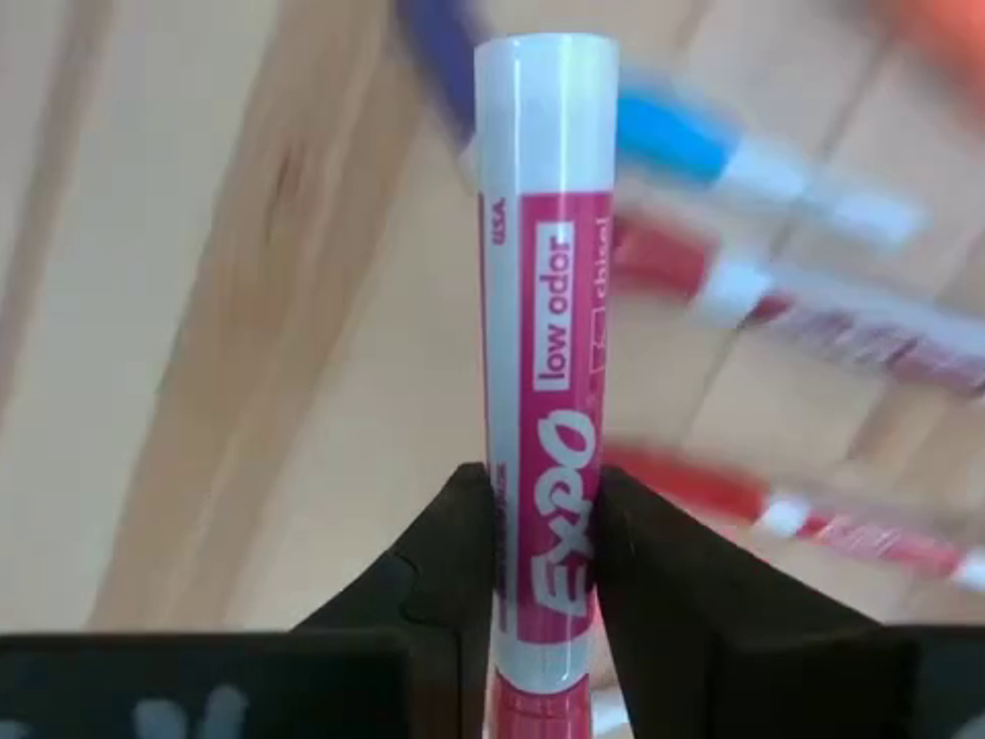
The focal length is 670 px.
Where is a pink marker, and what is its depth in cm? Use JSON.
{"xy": [544, 74], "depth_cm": 7.7}
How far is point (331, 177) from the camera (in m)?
0.161
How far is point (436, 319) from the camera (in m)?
0.170
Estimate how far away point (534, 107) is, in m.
0.079
